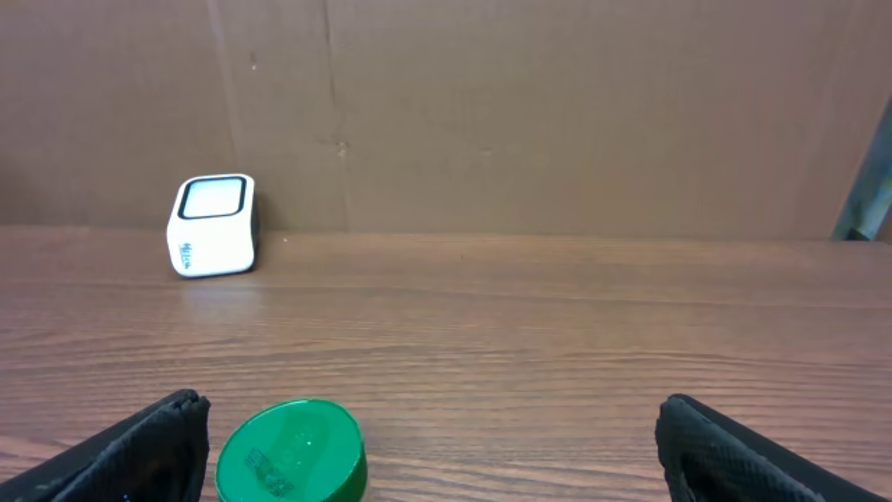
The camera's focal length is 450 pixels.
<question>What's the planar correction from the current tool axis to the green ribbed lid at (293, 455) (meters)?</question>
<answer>0.069 left, 0.101 down</answer>
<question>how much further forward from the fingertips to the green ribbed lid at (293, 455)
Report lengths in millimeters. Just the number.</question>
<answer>76</answer>
